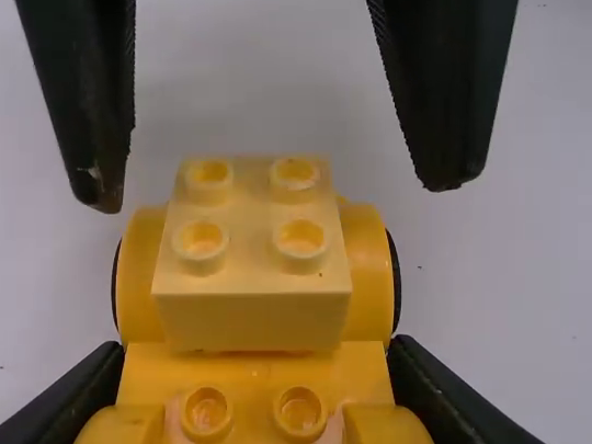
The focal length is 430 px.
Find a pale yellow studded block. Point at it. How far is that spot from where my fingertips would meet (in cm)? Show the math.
Where the fingertips would meet: pixel (256, 364), depth ≈ 9.5 cm
Pale yellow studded block: pixel (252, 276), depth ≈ 7.2 cm
Ahead = object depth − fingertip depth = 7.2 − 9.5 = -2.3 cm
Right of the fingertips ≈ -0.1 cm
Down from the fingertips ≈ -2.3 cm
Distance = √(ahead² + right² + down²) = √((-2.3)² + (-0.1)² + (-2.3)²) = 3.3 cm
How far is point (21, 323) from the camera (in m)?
0.113
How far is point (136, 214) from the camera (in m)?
0.097
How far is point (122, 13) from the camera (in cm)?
9.1
